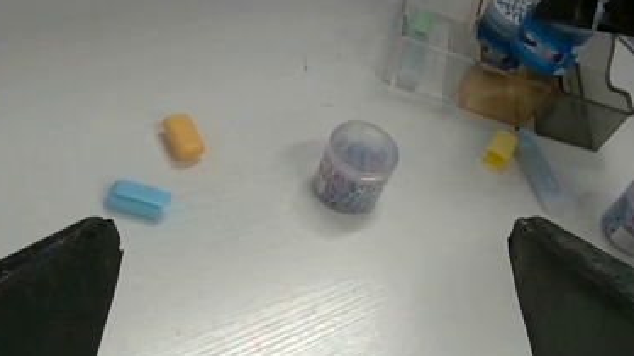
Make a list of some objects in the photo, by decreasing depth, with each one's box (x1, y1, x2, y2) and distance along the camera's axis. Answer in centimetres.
1. yellow cap: [483, 131, 519, 171], 63.7 cm
2. light blue marker: [515, 129, 571, 215], 62.1 cm
3. orange block: [163, 114, 205, 161], 53.2 cm
4. clear plastic jar: [312, 120, 398, 214], 52.2 cm

